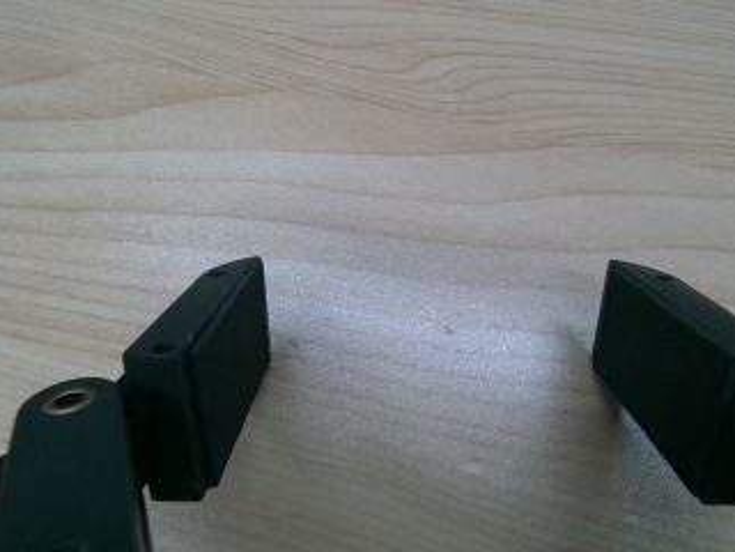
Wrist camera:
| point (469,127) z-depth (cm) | 17.6 |
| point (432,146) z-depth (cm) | 17.3 |
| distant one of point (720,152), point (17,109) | point (17,109) |
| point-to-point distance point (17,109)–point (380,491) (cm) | 18.9 |
